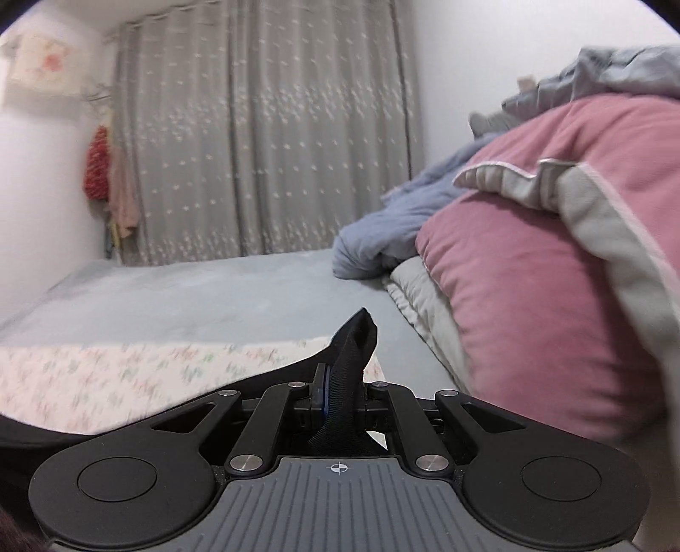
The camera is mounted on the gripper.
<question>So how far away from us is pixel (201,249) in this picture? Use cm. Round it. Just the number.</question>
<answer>216</answer>
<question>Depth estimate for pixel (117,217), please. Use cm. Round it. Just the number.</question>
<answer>194</answer>
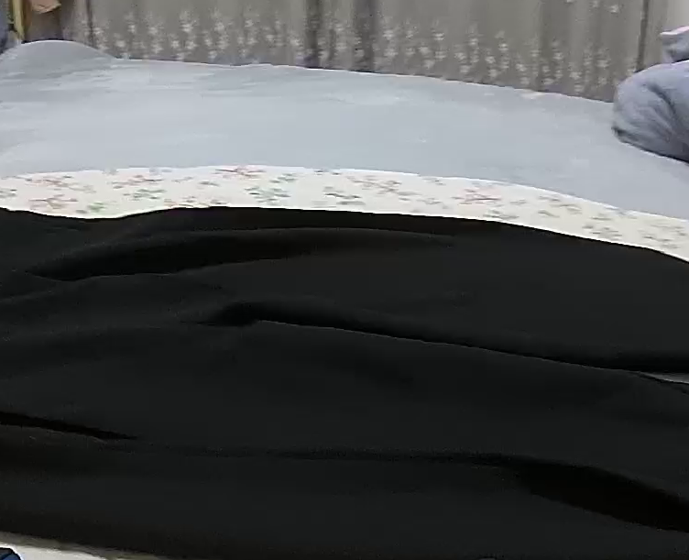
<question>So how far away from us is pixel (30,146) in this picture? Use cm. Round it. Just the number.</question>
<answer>91</answer>
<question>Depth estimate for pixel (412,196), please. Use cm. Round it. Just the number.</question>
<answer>76</answer>
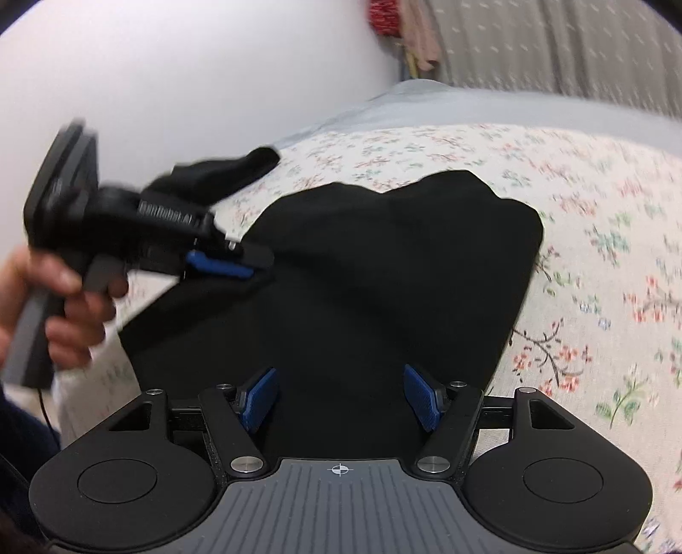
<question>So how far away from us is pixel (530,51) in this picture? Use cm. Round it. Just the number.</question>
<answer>137</answer>
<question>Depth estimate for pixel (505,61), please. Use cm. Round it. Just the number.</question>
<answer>154</answer>
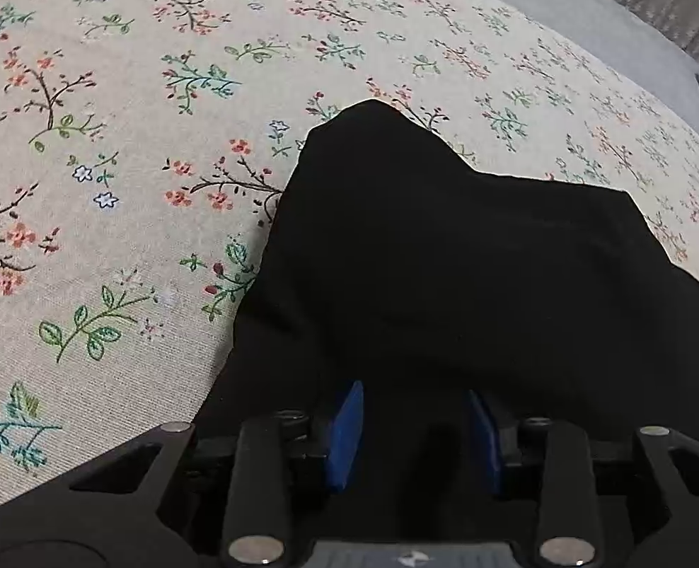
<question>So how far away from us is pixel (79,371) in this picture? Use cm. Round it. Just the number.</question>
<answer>15</answer>
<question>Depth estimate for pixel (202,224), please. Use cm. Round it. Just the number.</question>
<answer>21</answer>
